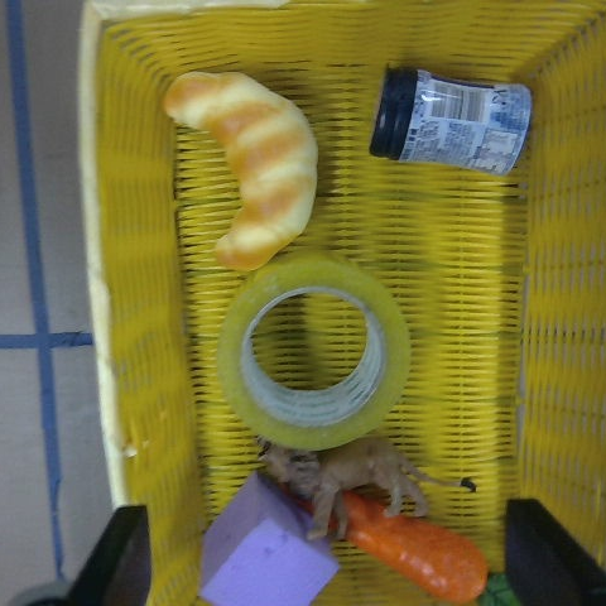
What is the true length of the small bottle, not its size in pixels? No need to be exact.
Roughly 76 millimeters
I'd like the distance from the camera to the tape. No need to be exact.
Roughly 341 millimeters
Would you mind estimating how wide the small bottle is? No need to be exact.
Roughly 41 millimeters
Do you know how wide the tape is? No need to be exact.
Roughly 106 millimeters
